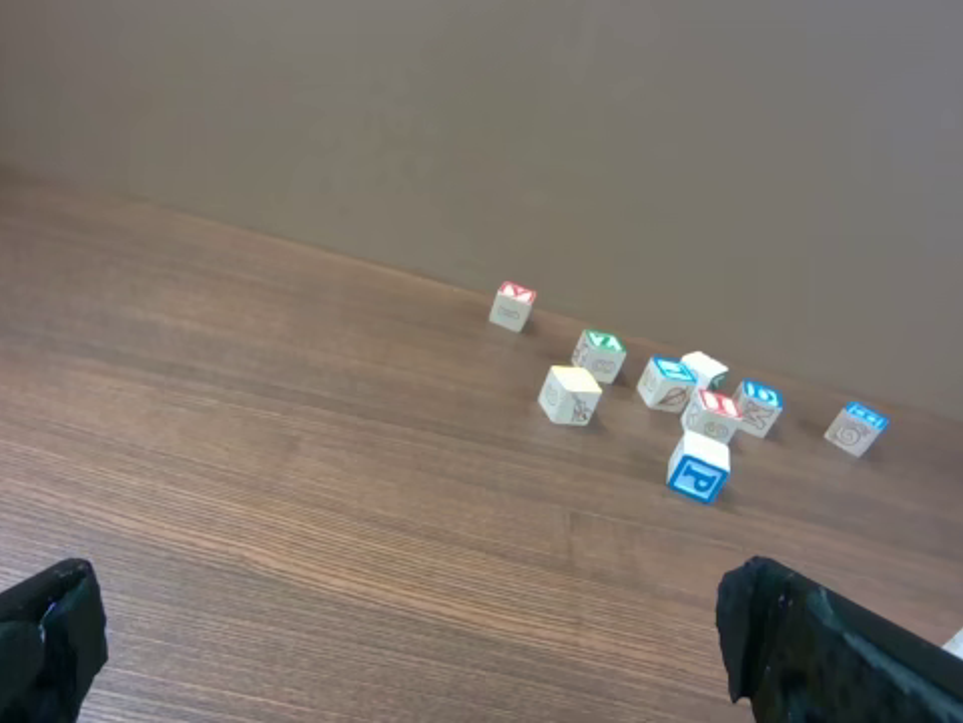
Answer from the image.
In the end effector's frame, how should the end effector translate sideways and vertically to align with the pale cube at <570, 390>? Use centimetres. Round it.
10 cm to the right / 14 cm down

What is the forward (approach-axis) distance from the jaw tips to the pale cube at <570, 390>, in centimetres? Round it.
33 cm

